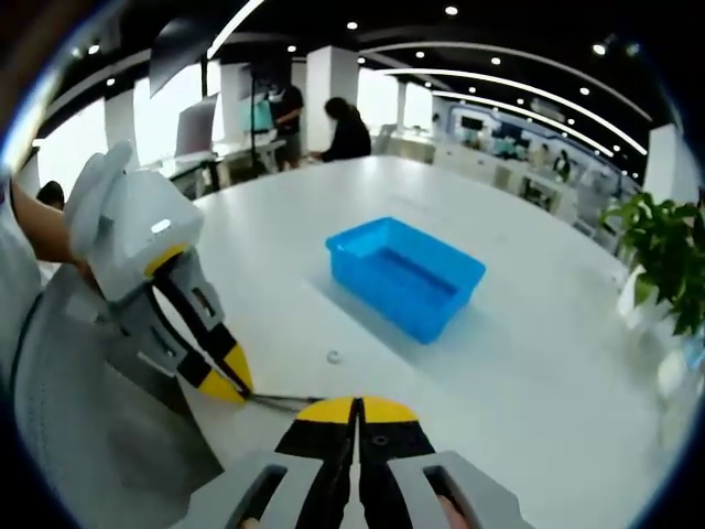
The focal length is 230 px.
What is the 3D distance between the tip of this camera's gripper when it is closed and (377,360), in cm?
9.8

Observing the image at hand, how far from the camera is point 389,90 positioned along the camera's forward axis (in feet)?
11.167

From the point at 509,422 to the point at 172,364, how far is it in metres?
0.292

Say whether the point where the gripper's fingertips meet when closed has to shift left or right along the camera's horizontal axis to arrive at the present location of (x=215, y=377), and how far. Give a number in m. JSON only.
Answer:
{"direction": "left", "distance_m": 0.114}

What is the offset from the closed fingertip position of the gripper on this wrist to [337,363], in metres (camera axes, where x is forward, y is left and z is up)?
(0.090, 0.021, -0.017)

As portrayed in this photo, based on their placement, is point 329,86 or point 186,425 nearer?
point 186,425

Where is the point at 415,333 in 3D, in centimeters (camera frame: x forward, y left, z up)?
(23.5, -6.4, -5.5)

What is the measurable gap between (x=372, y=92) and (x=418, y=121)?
4.293 ft

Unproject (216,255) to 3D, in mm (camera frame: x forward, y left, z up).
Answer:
(350, 237, 44)

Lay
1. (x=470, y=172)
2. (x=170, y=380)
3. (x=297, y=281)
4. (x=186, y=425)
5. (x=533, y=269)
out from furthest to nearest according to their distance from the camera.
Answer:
1. (x=470, y=172)
2. (x=533, y=269)
3. (x=297, y=281)
4. (x=170, y=380)
5. (x=186, y=425)

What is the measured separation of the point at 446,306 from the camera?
0.203 m

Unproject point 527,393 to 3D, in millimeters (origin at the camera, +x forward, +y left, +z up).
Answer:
(178, -184, -121)

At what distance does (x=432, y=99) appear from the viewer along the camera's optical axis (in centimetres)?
379.0

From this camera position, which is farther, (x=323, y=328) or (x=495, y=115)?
(x=495, y=115)

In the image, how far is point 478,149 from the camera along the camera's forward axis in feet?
11.488

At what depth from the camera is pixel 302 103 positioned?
5.840ft

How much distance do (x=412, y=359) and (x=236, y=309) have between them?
21.2 centimetres

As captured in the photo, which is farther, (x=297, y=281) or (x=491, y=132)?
(x=491, y=132)

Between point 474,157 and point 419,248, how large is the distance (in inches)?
93.02

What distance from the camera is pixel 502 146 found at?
312.5 cm

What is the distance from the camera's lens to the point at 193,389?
0.173 m

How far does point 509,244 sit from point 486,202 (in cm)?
29.0

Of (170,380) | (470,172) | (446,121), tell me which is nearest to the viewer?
(170,380)

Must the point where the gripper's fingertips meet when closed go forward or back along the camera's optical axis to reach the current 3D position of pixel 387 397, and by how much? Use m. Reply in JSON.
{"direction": "forward", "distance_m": 0.064}

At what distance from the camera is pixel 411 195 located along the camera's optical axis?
1.976 feet

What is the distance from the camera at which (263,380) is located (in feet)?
0.638

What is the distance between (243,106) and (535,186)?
3.964 metres
